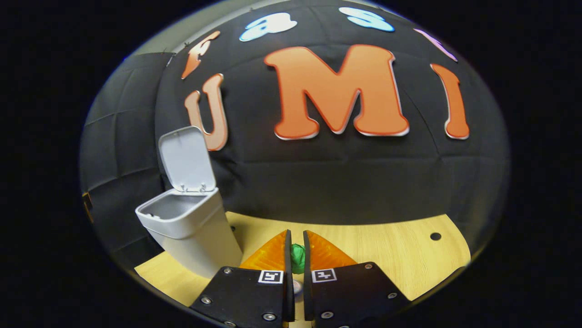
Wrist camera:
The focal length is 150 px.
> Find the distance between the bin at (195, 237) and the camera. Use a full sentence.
Seen from the camera, the bin at (195, 237) lies at a depth of 222 mm.
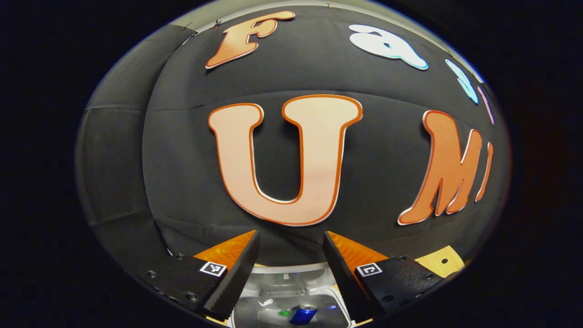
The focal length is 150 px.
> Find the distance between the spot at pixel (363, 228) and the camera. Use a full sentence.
Seen from the camera, the spot at pixel (363, 228) lies at a depth of 297 mm.
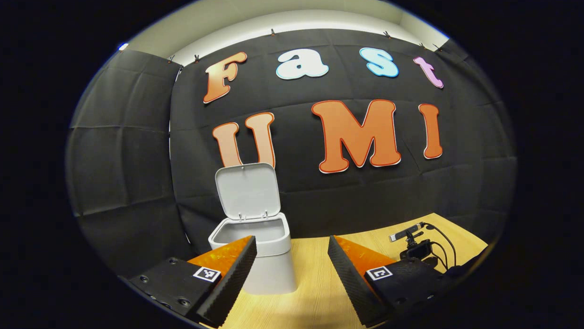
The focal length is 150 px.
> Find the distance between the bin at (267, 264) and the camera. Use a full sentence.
Seen from the camera, the bin at (267, 264) lies at a depth of 311 mm.
